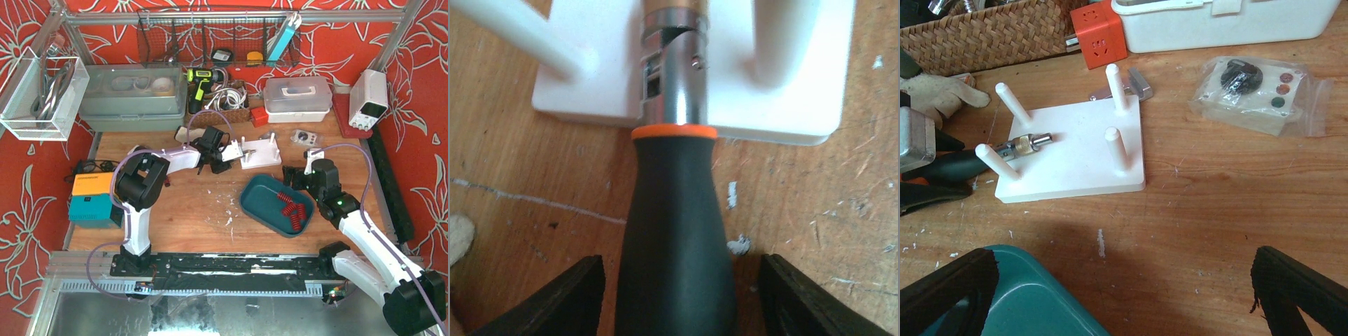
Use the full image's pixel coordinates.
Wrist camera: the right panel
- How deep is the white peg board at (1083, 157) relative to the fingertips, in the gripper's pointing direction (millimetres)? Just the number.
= 192
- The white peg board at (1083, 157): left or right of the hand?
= left
